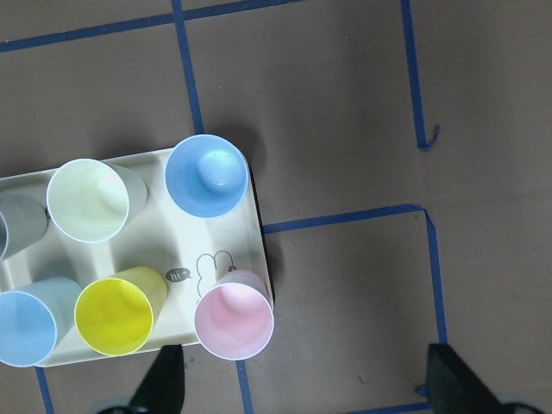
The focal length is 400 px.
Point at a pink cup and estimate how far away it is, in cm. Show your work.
Location: (235, 316)
Endpoints: (209, 289), (265, 345)
Apparent size = √((265 - 209)² + (345 - 289)²) = 79 px
Real size ≈ 8.2 cm
Depth = focal length × real size / apparent size = 400 × 8.2 / 79 = 41.5 cm
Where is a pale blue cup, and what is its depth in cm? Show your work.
Location: (33, 310)
Endpoints: (40, 281), (40, 362)
Apparent size = 362 - 281 = 81 px
Real size ≈ 7.9 cm
Depth = focal length × real size / apparent size = 400 × 7.9 / 81 = 39.0 cm
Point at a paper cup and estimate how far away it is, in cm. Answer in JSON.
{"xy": [117, 310], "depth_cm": 42.6}
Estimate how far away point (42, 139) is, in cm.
43.8
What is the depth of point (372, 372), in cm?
47.4
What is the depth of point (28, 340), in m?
0.398
